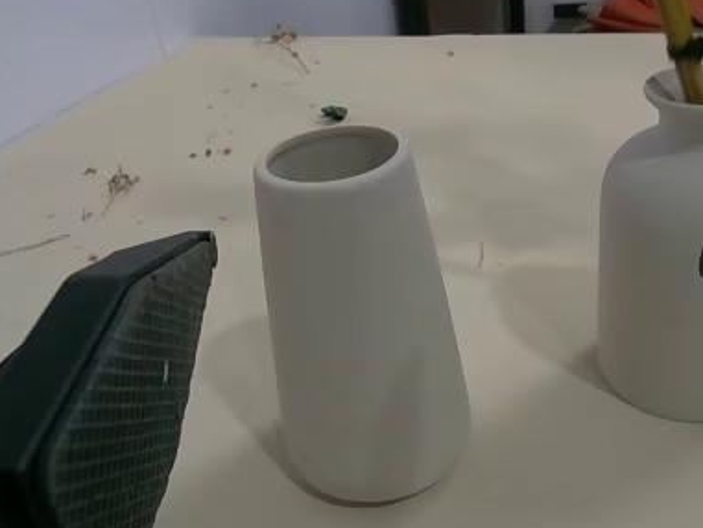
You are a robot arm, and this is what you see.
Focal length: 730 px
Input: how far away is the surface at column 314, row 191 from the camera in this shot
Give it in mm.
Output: roughly 208 millimeters
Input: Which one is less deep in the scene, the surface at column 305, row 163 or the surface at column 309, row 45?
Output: the surface at column 305, row 163
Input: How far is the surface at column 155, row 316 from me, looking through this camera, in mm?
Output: roughly 82 millimeters
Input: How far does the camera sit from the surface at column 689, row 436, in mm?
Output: roughly 262 millimeters
